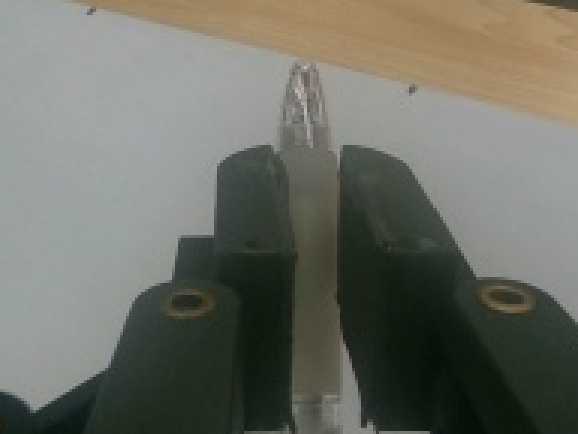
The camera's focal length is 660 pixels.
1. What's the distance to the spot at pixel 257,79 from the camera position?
That's 34.2 cm.
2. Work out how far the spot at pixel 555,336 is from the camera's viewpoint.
About 6.9 cm from the camera.
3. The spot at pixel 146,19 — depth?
The depth is 37.6 cm.
